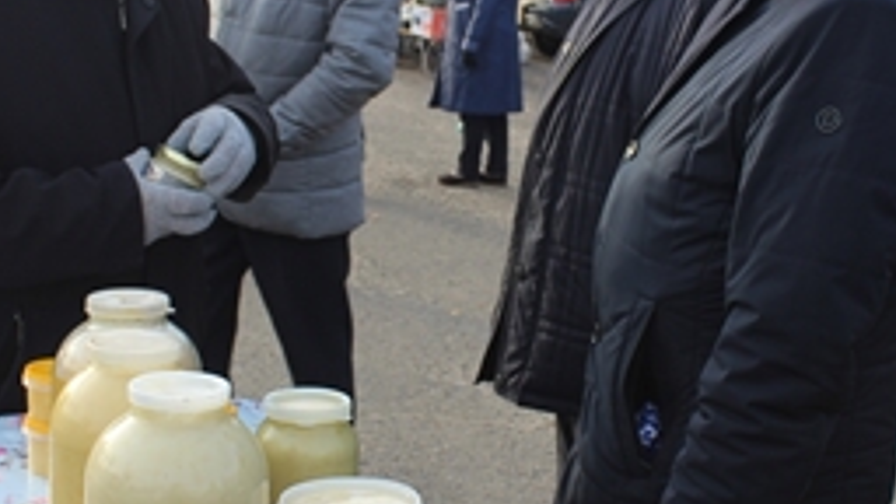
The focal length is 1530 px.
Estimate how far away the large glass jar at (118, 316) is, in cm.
221.7
